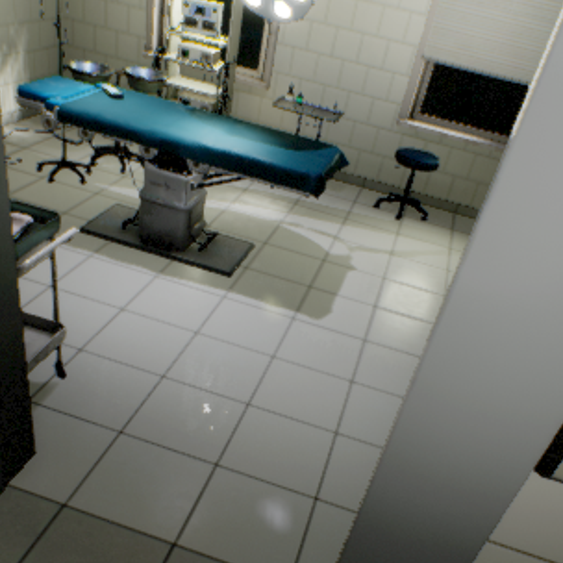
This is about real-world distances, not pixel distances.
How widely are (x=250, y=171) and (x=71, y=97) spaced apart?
1414mm

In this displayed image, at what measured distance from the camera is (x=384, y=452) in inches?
67.1

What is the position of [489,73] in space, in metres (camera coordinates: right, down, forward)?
(1.89, -1.81, 5.90)

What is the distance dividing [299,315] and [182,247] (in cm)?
106

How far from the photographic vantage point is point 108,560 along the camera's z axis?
216cm

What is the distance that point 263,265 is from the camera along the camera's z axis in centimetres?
463

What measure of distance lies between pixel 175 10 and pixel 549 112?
212 inches

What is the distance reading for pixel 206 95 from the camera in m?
5.98

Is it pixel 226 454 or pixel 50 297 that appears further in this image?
pixel 50 297

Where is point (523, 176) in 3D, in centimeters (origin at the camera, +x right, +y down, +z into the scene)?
(50, -20, 131)

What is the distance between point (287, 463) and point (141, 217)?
237cm

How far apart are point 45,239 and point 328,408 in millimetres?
1683

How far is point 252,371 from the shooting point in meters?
3.43

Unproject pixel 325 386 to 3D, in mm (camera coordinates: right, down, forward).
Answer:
(254, 634, 3432)

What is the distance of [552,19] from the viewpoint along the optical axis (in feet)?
18.5

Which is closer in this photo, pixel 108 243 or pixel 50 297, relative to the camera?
pixel 50 297

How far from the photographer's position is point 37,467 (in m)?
2.51

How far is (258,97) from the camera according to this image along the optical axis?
659 cm

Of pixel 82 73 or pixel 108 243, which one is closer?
pixel 108 243

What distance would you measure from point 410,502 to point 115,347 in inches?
84.5

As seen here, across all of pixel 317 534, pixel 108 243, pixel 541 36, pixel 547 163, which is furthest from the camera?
pixel 541 36

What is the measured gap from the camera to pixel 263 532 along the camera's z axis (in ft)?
7.92

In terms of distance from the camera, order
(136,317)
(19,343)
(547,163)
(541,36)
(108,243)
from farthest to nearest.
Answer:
(541,36) → (108,243) → (136,317) → (19,343) → (547,163)
